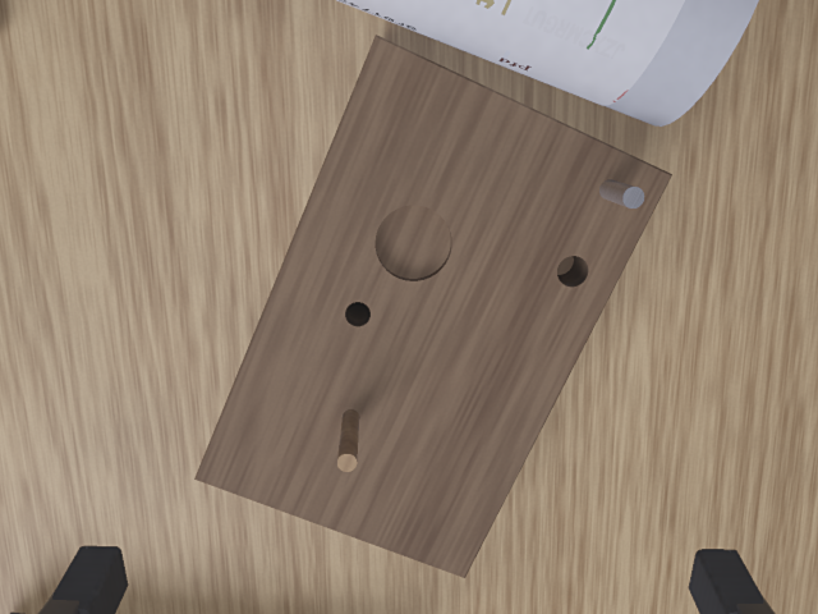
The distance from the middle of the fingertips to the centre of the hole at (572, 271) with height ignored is 2.3 inches.
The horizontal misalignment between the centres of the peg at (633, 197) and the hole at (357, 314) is 2.9 inches.
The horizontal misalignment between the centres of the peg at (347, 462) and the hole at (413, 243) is 2.0 inches.
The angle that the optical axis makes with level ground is 75 degrees.
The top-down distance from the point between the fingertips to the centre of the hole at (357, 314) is 1.0 inches.
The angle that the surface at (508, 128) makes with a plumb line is 90 degrees.
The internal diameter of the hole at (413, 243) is 0.8 inches.
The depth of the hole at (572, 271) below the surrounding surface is 0.6 inches.
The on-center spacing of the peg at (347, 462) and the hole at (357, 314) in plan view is 1.2 inches.
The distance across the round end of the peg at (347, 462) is 0.2 inches.
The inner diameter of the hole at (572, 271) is 0.3 inches.
